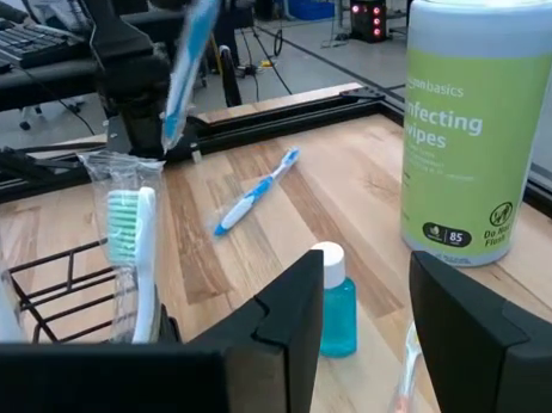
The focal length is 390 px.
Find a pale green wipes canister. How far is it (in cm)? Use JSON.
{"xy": [485, 36], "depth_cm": 24.1}
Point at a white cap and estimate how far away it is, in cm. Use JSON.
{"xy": [336, 277], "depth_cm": 24.1}
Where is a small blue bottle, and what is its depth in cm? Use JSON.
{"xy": [338, 312], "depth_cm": 25.6}
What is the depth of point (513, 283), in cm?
32.9
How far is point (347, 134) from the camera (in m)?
0.606
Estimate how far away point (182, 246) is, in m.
0.398
